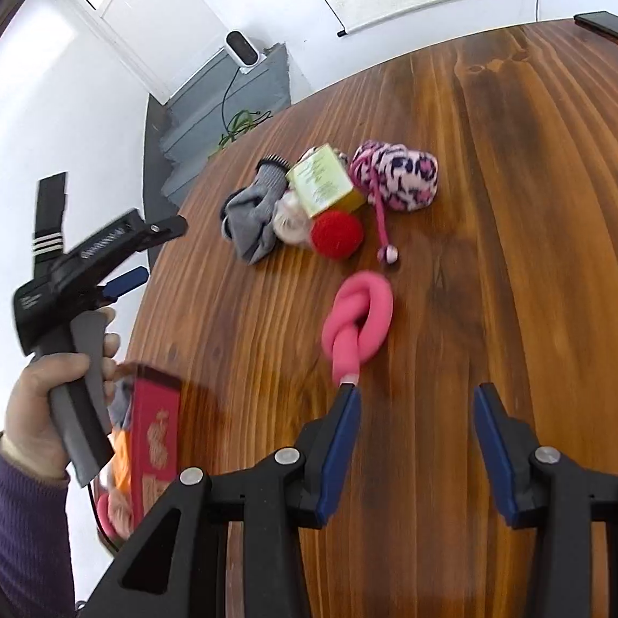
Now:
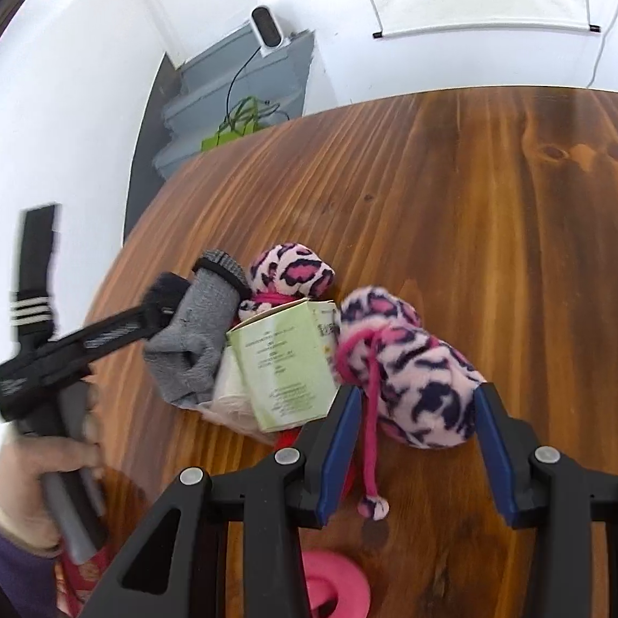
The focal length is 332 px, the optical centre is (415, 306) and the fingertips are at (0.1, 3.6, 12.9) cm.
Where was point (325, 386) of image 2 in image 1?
[345, 181]
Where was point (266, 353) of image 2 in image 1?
[309, 174]
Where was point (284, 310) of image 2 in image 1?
[316, 152]
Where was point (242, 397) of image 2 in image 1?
[296, 203]
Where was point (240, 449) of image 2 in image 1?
[299, 270]
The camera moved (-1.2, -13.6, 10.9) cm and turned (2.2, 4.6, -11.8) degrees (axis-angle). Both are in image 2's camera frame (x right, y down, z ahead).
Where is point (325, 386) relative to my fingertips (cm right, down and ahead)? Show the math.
Same point in image 1: (345, 181)
Lens distortion: too large to triangulate
Estimated depth ≈ 13.8 cm
Right of the camera ≈ -3.9 cm
Down from the camera ≈ 3.5 cm
From the fingertips = (right, down, depth) - fingertips = (-3.9, 3.5, 13.8) - (0.1, 3.6, 12.9) = (-4.0, -0.1, 0.9) cm
Would the fingertips close on that exact spot? maybe
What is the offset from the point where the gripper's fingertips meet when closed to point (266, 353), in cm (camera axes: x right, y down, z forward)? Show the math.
Same point in image 1: (309, 174)
Lens distortion: too large to triangulate
Estimated depth ≈ 13.6 cm
Right of the camera ≈ -6.6 cm
Down from the camera ≈ 2.1 cm
From the fingertips = (right, down, depth) - fingertips = (-6.6, 2.1, 13.6) - (0.1, 3.6, 12.9) = (-6.7, -1.5, 0.7) cm
Would the fingertips close on that exact spot? no
